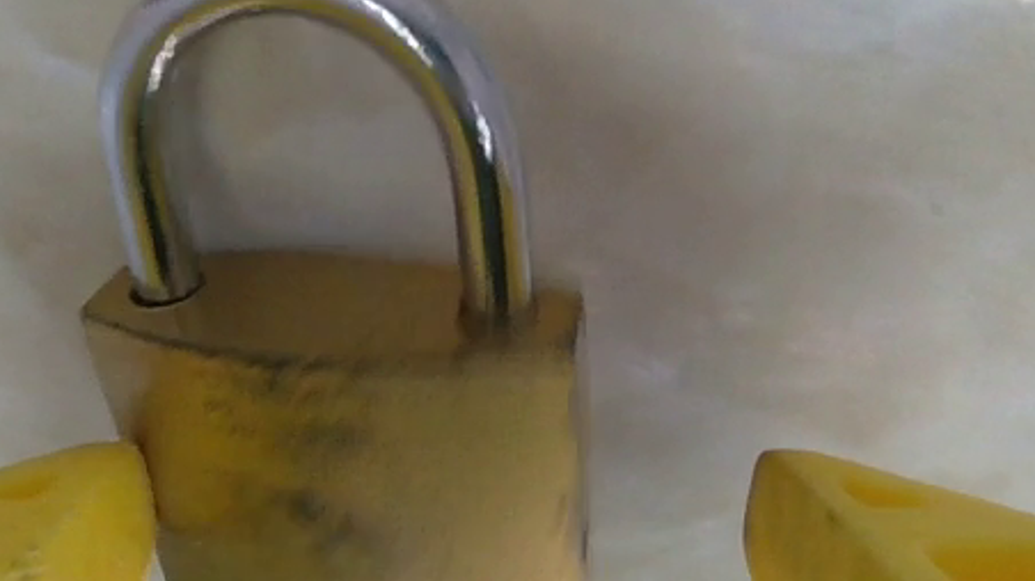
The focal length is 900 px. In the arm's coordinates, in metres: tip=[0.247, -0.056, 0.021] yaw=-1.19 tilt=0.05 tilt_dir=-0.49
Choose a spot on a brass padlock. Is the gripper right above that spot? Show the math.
Brass padlock: pixel (353, 454)
Where the gripper would land: (450, 491)
Error right in the picture ≈ -0.009 m
Error up in the picture ≈ 0.011 m
Picture right, in the arm's axes = (cos(yaw), sin(yaw)) = (cos(-1.19), sin(-1.19)) = (0.372, -0.928)
Picture up, in the arm's axes = (-sin(yaw), cos(yaw)) = (0.928, 0.372)
Move = error right · picture right + error up · picture up = -0.009 · (0.372, -0.928) + 0.011 · (0.928, 0.372) = (0.007, 0.012) m
Goal = tip + move = (0.247, -0.056) + (0.007, 0.012) = (0.254, -0.044) m
Distance to move = √(0.007² + 0.012²) = 0.014 m
Lined up (within 0.02 m)? 0.014 < 0.02, so yes
